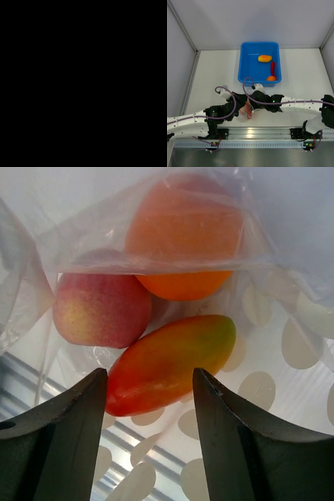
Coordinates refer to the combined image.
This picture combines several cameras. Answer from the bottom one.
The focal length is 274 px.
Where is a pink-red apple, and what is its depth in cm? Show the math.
Location: (101, 309)
Endpoints: (52, 309), (151, 312)
Size in pixels = sqrt((151 - 52)^2 + (312 - 309)^2) = 99 px
Actual size: about 6.8 cm
Distance from the camera = focal length * actual size / size in pixels = 274 * 6.8 / 99 = 18.8 cm
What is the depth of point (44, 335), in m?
0.278
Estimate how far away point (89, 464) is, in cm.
10.8
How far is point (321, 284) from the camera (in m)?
0.188
